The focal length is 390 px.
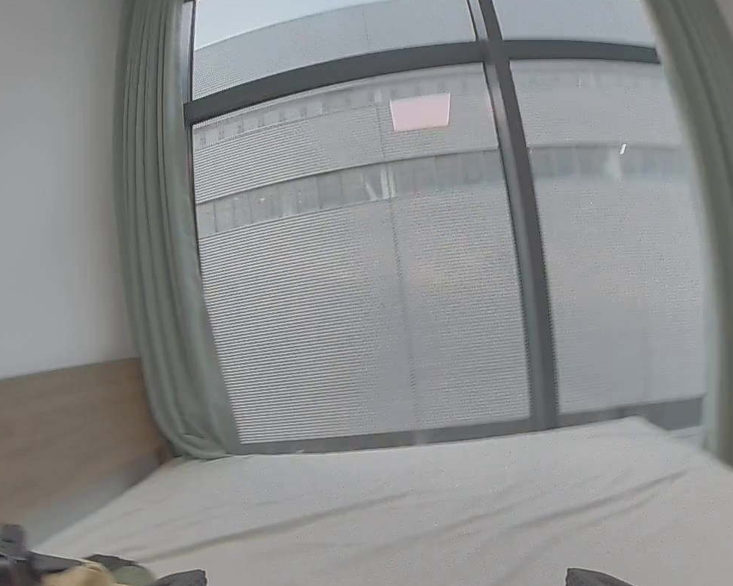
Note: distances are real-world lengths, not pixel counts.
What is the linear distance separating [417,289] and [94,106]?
170.4 centimetres

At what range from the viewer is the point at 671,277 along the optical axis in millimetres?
1304

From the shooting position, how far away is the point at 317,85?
5.502ft

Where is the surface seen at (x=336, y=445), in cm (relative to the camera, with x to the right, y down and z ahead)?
(-13.1, 63.4, 153.2)

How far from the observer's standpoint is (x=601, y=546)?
53.5 centimetres

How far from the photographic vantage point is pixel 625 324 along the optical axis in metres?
1.322

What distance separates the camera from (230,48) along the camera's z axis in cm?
177.2

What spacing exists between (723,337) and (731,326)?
56 millimetres

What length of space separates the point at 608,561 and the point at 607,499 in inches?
9.59

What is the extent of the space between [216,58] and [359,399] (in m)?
1.790

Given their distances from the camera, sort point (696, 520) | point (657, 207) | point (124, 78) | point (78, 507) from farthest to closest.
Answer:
point (124, 78), point (657, 207), point (78, 507), point (696, 520)

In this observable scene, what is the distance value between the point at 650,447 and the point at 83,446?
1.850m

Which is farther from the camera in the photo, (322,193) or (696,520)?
(322,193)

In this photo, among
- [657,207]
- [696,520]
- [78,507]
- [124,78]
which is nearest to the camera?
[696,520]

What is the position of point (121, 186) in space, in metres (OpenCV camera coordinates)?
(-1.087, -0.519, 1.595)

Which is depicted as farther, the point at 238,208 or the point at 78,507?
the point at 238,208

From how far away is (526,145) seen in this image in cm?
142.0

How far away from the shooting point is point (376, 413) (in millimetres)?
1535

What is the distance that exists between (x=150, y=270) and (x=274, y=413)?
31.27 inches

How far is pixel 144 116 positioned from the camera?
5.214ft

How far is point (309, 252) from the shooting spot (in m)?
1.617

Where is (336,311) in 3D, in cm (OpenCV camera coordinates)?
(-12.3, 7.3, 158.7)

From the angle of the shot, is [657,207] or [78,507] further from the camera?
[657,207]
